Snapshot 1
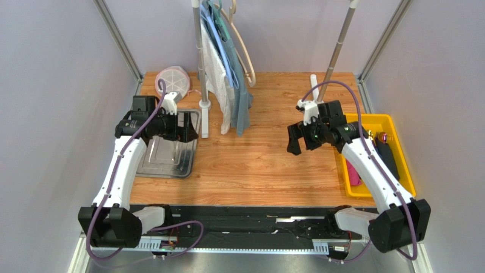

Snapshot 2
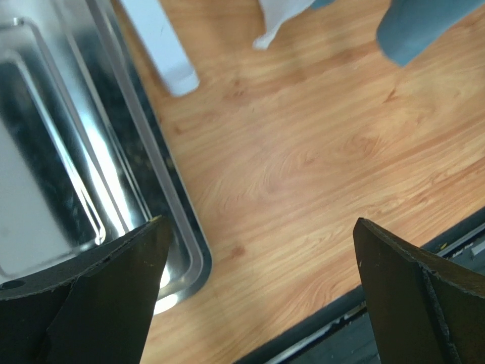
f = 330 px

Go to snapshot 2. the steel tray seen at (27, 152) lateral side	Left
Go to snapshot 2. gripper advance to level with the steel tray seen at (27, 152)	11.9 cm
